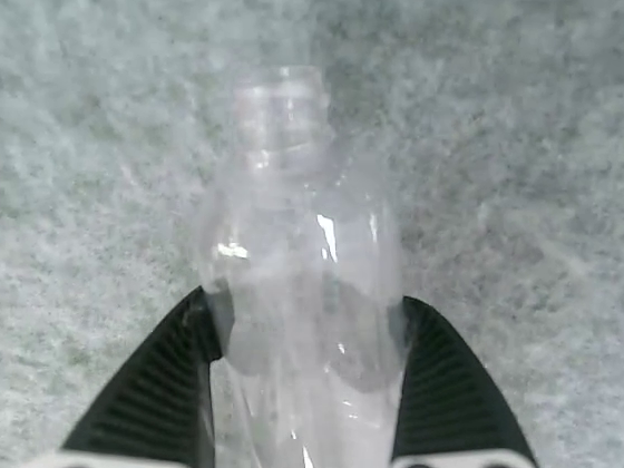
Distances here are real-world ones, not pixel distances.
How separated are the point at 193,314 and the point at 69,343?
10.0 centimetres

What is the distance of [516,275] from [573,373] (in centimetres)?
4.8

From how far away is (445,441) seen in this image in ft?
0.28

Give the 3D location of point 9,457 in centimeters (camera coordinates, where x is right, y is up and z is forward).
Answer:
(-13.4, -9.9, 22.9)

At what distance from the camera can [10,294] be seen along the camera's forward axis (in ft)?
0.61

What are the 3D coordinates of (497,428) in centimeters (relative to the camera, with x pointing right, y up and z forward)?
(3.2, -3.3, 8.5)

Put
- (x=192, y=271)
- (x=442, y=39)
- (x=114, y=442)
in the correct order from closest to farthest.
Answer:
1. (x=114, y=442)
2. (x=442, y=39)
3. (x=192, y=271)

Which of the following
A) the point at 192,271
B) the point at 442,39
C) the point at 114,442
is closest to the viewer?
the point at 114,442

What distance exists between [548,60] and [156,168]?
11.6 cm

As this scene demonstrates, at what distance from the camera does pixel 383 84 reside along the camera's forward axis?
137 mm

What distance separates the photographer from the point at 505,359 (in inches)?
6.94

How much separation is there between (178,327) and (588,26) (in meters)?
0.12

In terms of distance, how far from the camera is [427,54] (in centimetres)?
13.3

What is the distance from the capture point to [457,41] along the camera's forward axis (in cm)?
13.0

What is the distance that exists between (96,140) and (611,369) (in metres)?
0.19

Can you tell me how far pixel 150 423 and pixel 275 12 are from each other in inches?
4.06

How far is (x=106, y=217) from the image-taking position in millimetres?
167

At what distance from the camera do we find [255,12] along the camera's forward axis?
13.4cm

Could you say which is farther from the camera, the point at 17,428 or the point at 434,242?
the point at 17,428

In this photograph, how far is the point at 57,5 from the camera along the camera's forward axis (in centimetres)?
13.8

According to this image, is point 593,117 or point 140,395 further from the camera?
point 593,117

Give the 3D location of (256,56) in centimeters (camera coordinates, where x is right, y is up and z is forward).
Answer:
(-1.5, 4.9, 13.8)
